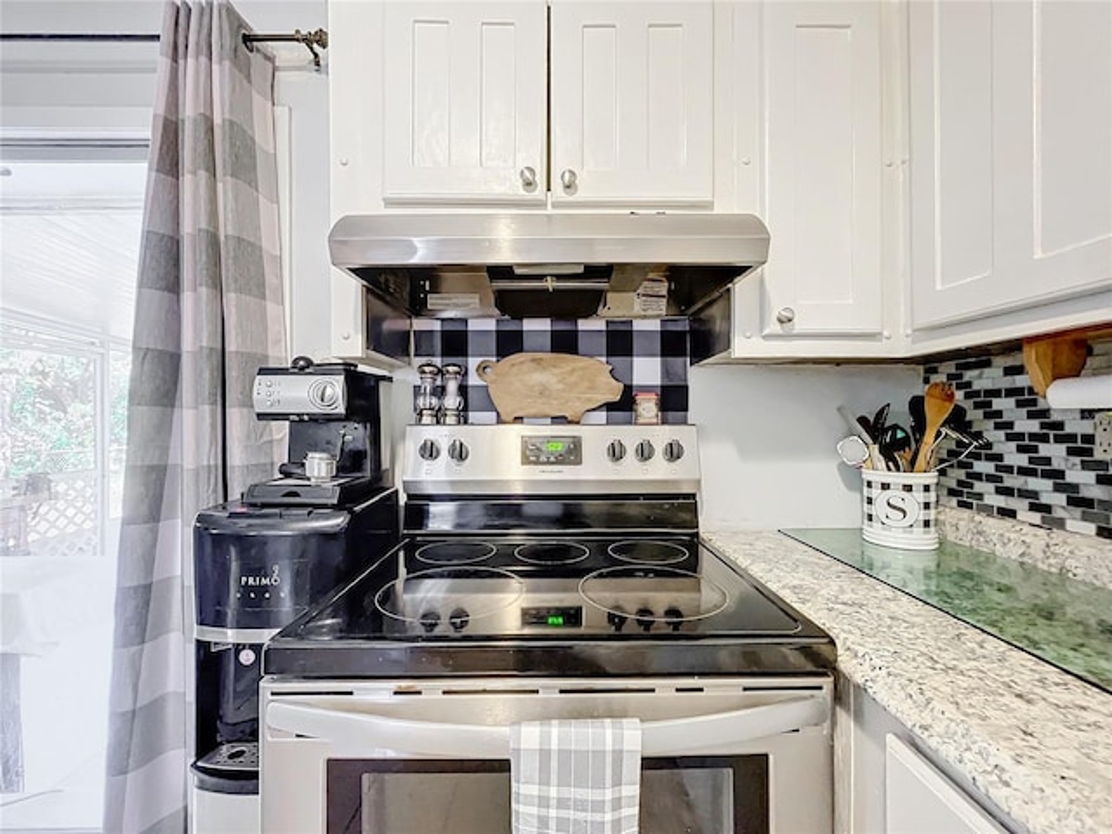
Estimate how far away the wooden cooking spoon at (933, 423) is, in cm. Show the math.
Opposite edges: (941, 382), (928, 470)
Actual span parallel to the image plane: about 19.8 cm
Span in the image = sqrt((941 - 928)^2 + (470 - 382)^2) = 89 px
Focal length: about 610 px
Distance = focal length * actual span / span in the image = 610 * 19.8 / 89 = 135.7 cm
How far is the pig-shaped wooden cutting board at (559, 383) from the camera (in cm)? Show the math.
Opposite edges: (486, 387), (623, 387)
Actual span parallel to the image plane: about 34.0 cm
Span in the image = 623 - 486 = 137 px
Distance = focal length * actual span / span in the image = 610 * 34.0 / 137 = 151.4 cm
